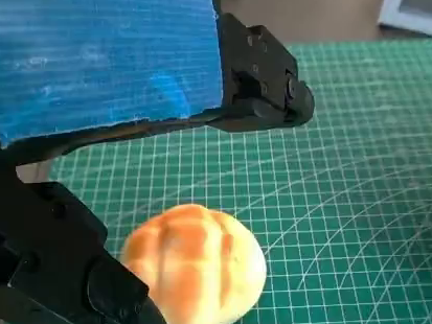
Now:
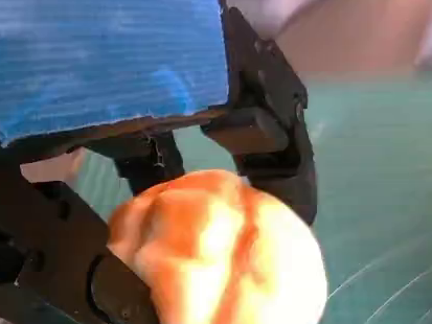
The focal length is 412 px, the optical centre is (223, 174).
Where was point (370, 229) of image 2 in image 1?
[345, 158]
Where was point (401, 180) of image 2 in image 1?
[373, 115]
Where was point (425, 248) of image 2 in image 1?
[393, 173]
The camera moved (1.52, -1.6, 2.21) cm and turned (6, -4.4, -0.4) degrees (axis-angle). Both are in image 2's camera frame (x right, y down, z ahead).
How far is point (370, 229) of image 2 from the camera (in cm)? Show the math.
Same point in image 1: (345, 158)
Lens distortion: small
Corrected for the turn = (345, 158) rotated by (-6, 4.4, 0.4) degrees = (380, 202)
Parallax in y = 202 - 229 = -27 px
Pixels from centre = 202 - 174 = 28 px
Depth = (focal length · move down - pixels from centre · move ahead) / parallax = (412 · (-1.6) - 28 · 2.21) / (-27) = (-659.2 - 61.88) / (-27) = -721.08 / (-27) = 26.7 cm
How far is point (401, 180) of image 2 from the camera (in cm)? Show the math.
Same point in image 1: (373, 115)
Lens distortion: small
Corrected for the turn = (373, 115) rotated by (-6, 4.4, 0.4) degrees = (409, 159)
Parallax in y = 159 - 180 = -21 px
Pixels from centre = 159 - 174 = -15 px
Depth = (focal length · move down - pixels from centre · move ahead) / parallax = (412 · (-1.6) - (-15) · 2.21) / (-21) = (-659.2 - (-33.15)) / (-21) = -626.05 / (-21) = 29.8 cm
